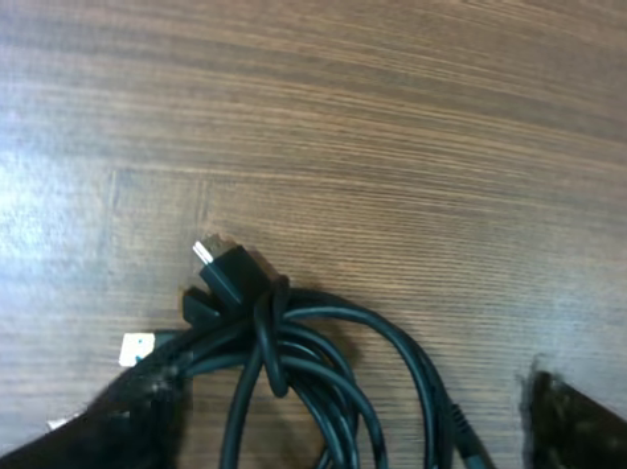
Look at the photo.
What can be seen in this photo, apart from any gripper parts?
A bundle of black cables with connectors, on a wood-grain surface.

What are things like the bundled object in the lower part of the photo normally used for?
Connecting electronic devices.

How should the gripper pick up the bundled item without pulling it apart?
Grasp it gently around the knotted middle and lift it without tugging on loose loops or ends.

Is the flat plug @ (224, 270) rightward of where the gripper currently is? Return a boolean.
false

